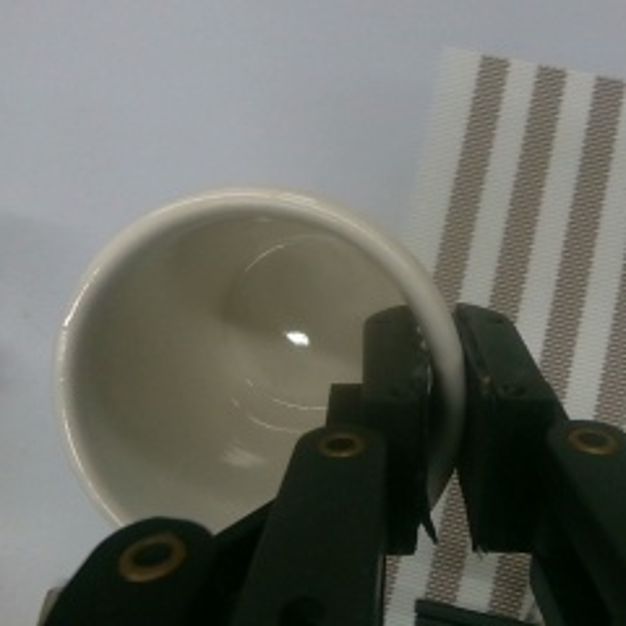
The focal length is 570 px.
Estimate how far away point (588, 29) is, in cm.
22.1
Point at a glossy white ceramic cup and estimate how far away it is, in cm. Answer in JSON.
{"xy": [233, 293], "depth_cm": 15.1}
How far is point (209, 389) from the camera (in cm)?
14.7
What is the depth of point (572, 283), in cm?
21.1
